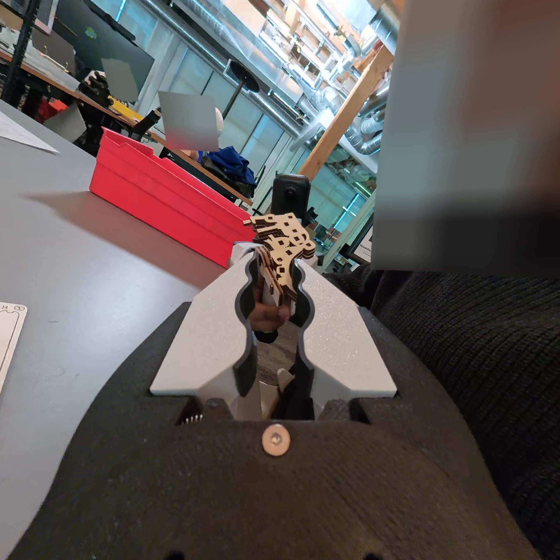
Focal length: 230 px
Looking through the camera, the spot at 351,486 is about 4 centimeters away.
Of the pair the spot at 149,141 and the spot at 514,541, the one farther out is the spot at 149,141.
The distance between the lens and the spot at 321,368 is 7 centimeters.
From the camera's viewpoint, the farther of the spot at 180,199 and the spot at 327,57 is the spot at 327,57.
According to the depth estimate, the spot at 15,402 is 12 centimeters from the camera.
